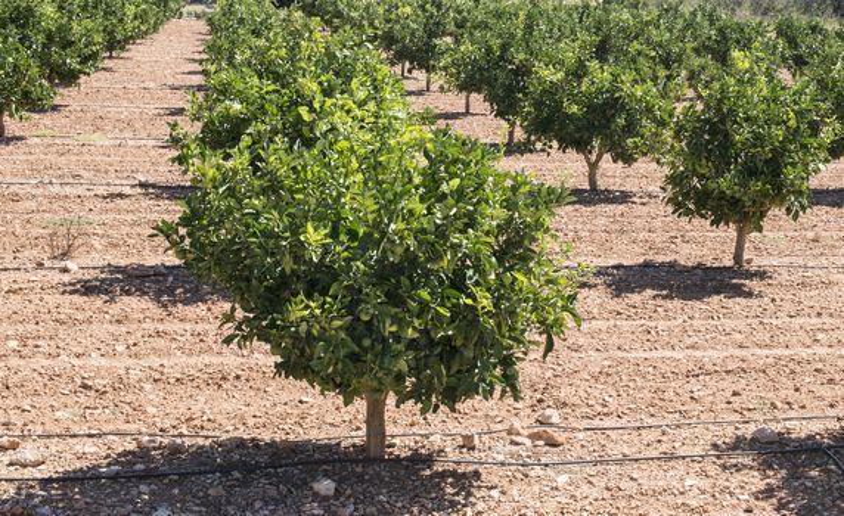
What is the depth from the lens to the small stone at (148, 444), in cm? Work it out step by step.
Edges: (135, 443), (162, 444)
Actual span across the line of sight: about 19.1 cm
Span in pixels = sqrt((162 - 135)^2 + (444 - 443)^2) = 27 px
Focal length: about 1210 px
Depth = focal length * actual span / span in pixels = 1210 * 19.1 / 27 = 856.0 cm
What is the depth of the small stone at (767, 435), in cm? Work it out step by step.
Edges: (751, 436), (779, 436)
Actual span across the line of sight: about 20.7 cm
Span in pixels = 779 - 751 = 28 px
Depth = focal length * actual span / span in pixels = 1210 * 20.7 / 28 = 894.5 cm
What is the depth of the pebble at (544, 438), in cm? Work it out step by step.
Edges: (528, 432), (566, 442)
Actual span across the line of sight: about 28.2 cm
Span in pixels = sqrt((566 - 528)^2 + (442 - 432)^2) = 39 px
Depth = focal length * actual span / span in pixels = 1210 * 28.2 / 39 = 874.9 cm
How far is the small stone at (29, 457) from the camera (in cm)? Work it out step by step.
Edges: (9, 459), (46, 458)
Actual span across the line of sight: about 25.6 cm
Span in pixels = sqrt((46 - 9)^2 + (459 - 458)^2) = 37 px
Depth = focal length * actual span / span in pixels = 1210 * 25.6 / 37 = 837.2 cm
